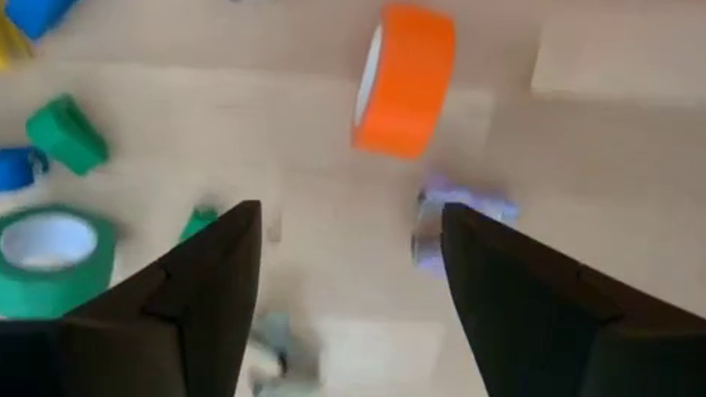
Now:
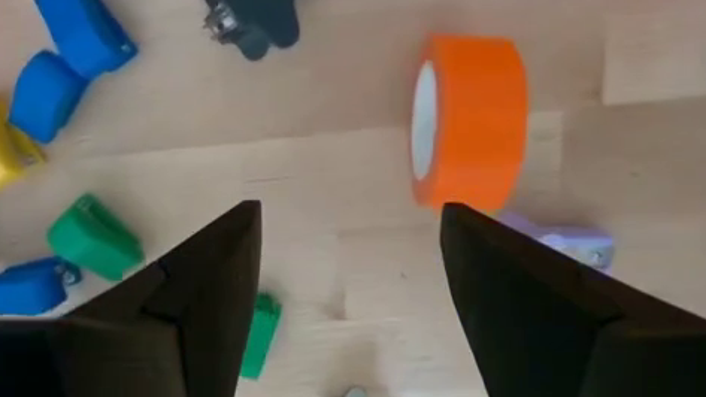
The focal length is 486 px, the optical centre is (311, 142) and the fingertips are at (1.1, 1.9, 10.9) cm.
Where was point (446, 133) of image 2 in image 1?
[379, 90]
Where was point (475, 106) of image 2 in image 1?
[407, 70]
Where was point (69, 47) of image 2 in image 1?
out of view
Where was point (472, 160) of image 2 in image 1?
[396, 112]
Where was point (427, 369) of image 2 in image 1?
[345, 299]
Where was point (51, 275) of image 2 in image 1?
[22, 162]
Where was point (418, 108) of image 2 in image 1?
[368, 66]
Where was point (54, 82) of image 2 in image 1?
out of view
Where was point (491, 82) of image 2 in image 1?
[423, 49]
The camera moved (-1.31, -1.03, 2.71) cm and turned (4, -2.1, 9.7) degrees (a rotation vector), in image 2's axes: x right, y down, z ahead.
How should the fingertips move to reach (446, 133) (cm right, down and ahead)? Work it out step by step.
Same point in image 1: (379, 90)
Lens distortion: small
With the camera's turn undone = (379, 90) rotated by (-4, 2.1, -9.7) degrees = (390, 112)
Shift in x = 390 − 446 = -56 px
Pixels from centre = 390 − 311 = 79 px
Depth = (focal length × move right − pixels from centre × move ahead) ÷ shift = (486 × (-1.31) − 79 × 2.71) ÷ (-56) = (-636.66 − 214.09) ÷ (-56) = -850.75 ÷ (-56) = 15.2 cm
Right of the camera = (x − centre x) × depth ÷ focal length = (446 − 311) × 15.2 ÷ 486 = 4.2 cm
Down from the camera = (y − centre y) × depth ÷ focal length = (133 − 142) × 15.2 ÷ 486 = -0.3 cm
Offset = (right, down, depth) − fingertips = (4.2, -0.3, 15.2) − (1.1, 1.9, 10.9) = (3.1, -2.2, 4.3) cm
Between the fingers? no
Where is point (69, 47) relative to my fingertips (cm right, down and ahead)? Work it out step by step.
Same point in image 1: out of view, so can't triangulate
Estimated depth ≈ 17.5 cm
Right of the camera = (x − centre x) × depth ÷ focal length = (69 − 311) × 17.5 ÷ 486 = -8.7 cm
Down from the camera = (y − centre y) × depth ÷ focal length = (47 − 142) × 17.5 ÷ 486 = -3.4 cm
Offset = (right, down, depth) − fingertips = (-8.7, -3.4, 17.5) − (1.1, 1.9, 10.9) = (-9.8, -5.3, 6.6) cm
Between the fingers? no
